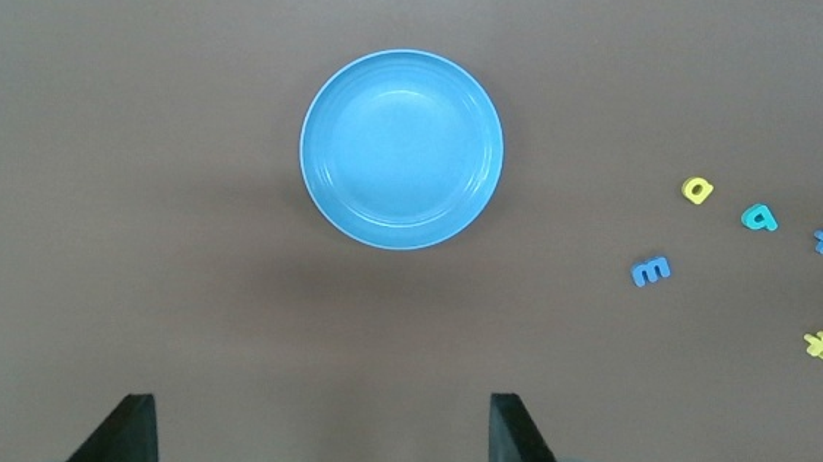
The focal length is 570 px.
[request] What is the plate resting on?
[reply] The plate is resting on a plain grey-brown surface.
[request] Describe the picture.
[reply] A blue plate and a few small colourful letter-shaped pieces lie on a grey-brown surface, with two dark gripper fingers at the bottom edge.
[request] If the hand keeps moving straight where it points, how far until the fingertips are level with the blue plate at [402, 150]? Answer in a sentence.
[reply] The approach-axis offset between the TCP and the blue plate at [402, 150] is 16.2 inches.
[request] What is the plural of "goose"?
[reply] Geese
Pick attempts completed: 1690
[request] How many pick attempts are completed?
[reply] 1690 pick attempts
